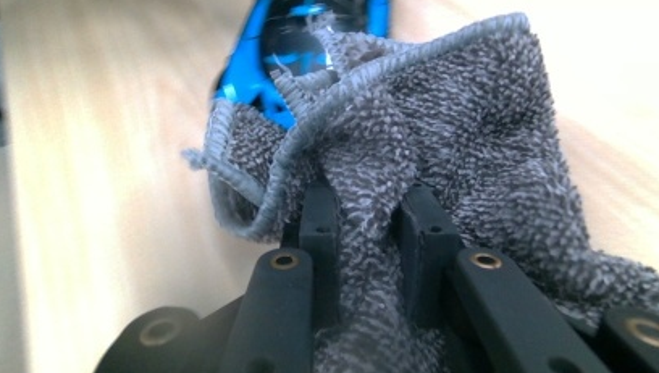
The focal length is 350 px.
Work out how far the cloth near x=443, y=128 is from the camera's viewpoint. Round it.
It's about 9 cm away.
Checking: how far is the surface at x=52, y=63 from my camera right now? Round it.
Its depth is about 19 cm.
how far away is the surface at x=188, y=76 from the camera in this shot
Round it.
It's about 17 cm away.
